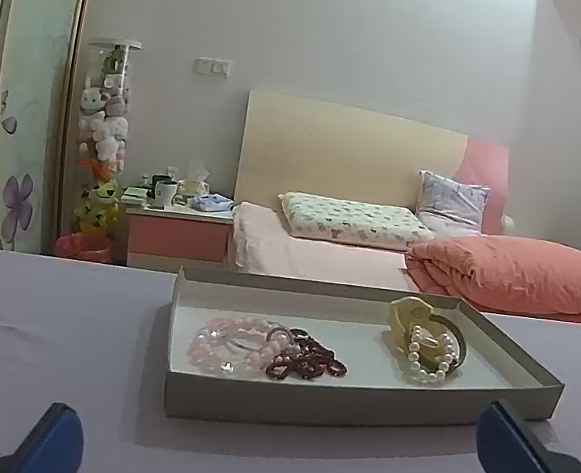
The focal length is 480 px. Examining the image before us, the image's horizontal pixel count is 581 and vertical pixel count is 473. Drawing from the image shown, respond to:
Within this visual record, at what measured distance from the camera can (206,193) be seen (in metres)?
2.238

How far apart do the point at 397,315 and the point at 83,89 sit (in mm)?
2045

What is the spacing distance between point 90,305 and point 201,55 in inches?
79.72

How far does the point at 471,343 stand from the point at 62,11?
207.5 cm

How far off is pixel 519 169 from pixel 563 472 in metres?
2.891

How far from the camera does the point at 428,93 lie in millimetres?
2422

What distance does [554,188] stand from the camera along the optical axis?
2.680 meters

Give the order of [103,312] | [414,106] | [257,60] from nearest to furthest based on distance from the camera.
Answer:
[103,312]
[257,60]
[414,106]

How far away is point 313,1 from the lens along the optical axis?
2.216 meters

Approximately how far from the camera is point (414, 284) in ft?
5.473

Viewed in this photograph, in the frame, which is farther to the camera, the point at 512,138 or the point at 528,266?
the point at 512,138

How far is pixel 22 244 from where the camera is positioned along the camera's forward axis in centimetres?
176.1

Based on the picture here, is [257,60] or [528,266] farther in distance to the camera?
[257,60]

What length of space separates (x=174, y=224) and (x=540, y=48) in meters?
2.313

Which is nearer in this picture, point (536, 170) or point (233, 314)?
point (233, 314)

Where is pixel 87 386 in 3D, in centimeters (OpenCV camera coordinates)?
(-14.2, 10.3, 30.4)

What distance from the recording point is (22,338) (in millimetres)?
342

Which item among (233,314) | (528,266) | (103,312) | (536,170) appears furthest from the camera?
(536,170)

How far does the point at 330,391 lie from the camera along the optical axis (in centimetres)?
30.1

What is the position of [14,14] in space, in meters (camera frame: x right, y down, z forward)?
(-0.902, -0.756, 1.279)

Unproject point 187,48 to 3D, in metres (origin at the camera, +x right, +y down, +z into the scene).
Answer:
(-0.495, -0.923, 2.181)

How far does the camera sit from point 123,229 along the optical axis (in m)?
2.097

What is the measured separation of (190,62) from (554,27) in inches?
84.66
